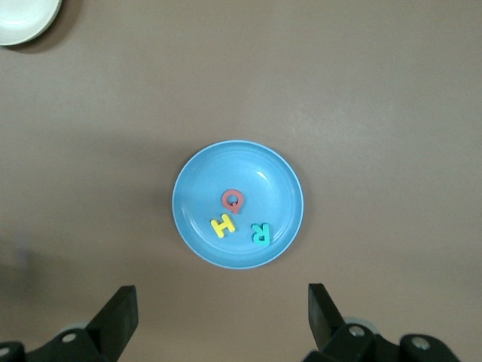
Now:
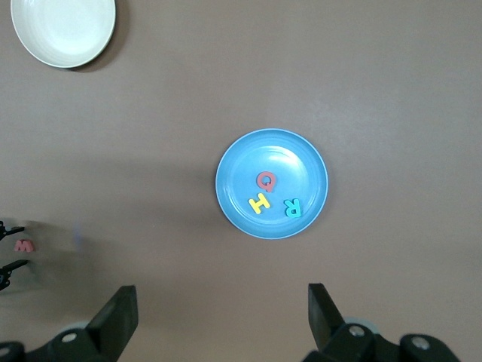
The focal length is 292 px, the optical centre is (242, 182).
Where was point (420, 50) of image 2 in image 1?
[422, 62]
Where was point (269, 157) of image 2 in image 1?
[238, 173]
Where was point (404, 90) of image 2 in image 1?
[400, 107]
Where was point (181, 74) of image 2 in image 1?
[141, 66]
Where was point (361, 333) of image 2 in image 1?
on the gripper
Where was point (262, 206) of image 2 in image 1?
[226, 229]
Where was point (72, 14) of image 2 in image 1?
out of view
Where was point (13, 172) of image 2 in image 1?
out of view
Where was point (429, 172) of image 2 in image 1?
[421, 204]
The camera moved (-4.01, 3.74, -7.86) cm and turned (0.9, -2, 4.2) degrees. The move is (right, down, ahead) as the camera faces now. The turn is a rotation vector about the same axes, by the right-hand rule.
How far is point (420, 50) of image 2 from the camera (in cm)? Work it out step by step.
In image 1: (422, 62)
Lens distortion: small
Corrected for the turn = (422, 62) rotated by (-0.9, 2, -4.2) degrees = (426, 51)
Disparity in x = 426 - 420 = 6 px, too small to triangulate
Estimated depth: about 48.6 cm
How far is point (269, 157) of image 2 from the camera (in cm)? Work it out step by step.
In image 1: (238, 173)
Lens distortion: small
Corrected for the turn = (238, 173) rotated by (-0.9, 2, -4.2) degrees = (248, 178)
Disparity in x = 248 - 269 = -21 px
Pixels from centre = 248 - 242 = 6 px
Depth = (focal length * move right - pixels from centre * move ahead) / disparity = (292 * (-4.01) - 6 * (-7.86)) / (-21) = (-1170.92 - (-47.16)) / (-21) = -1123.76 / (-21) = 53.5 cm
